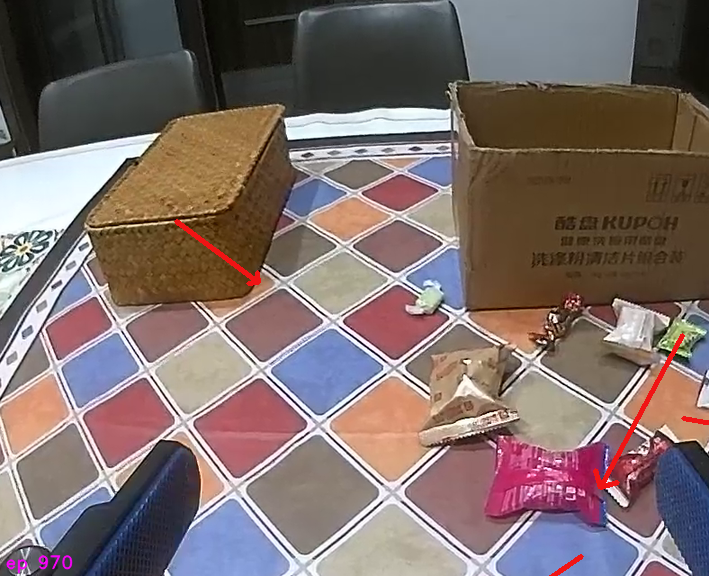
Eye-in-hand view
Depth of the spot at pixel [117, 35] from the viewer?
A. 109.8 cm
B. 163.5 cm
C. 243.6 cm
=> B
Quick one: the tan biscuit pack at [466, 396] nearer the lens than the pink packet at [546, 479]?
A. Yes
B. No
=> B
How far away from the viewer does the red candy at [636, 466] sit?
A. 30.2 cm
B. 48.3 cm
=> A
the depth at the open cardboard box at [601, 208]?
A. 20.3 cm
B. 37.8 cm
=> B
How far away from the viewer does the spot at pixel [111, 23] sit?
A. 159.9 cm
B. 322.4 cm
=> A
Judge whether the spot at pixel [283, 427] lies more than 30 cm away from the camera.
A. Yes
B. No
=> A
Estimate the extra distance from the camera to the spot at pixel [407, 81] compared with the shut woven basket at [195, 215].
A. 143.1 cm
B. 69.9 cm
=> B
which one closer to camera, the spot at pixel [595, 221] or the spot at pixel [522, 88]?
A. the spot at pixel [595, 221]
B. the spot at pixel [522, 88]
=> A
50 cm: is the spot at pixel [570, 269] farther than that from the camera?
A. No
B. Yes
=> A
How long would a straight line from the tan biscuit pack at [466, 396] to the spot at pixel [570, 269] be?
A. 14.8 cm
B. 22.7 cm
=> A
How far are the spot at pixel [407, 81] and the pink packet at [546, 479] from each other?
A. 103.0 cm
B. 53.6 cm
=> A
